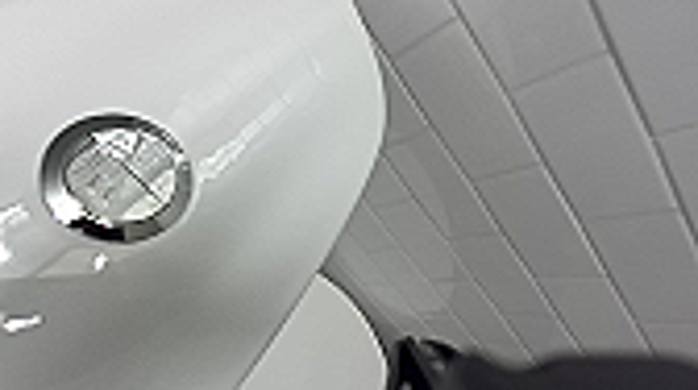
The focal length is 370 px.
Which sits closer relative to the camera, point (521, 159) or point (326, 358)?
point (521, 159)

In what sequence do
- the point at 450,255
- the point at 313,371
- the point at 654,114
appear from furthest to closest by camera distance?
1. the point at 313,371
2. the point at 450,255
3. the point at 654,114

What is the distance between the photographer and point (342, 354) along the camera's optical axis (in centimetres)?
68.9

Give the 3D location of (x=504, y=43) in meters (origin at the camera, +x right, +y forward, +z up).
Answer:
(0.126, 0.289, 0.126)

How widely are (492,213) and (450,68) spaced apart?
173mm

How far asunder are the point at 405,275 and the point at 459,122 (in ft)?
1.020

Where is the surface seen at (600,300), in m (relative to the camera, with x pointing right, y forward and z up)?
(0.295, 0.425, -0.110)

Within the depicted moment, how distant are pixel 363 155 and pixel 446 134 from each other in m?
0.127

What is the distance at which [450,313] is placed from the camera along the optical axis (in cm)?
61.1

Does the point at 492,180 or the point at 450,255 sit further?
the point at 450,255

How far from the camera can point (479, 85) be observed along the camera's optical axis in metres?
0.321

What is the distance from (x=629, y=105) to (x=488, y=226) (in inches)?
7.48

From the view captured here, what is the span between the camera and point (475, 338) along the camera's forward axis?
629mm

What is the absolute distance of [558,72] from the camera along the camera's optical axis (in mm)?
283

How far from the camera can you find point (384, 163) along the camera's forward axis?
1.462ft

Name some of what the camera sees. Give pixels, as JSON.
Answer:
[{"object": "button", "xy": [118, 176]}]

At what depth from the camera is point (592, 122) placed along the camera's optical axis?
0.295m

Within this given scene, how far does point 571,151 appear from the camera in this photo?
321 millimetres
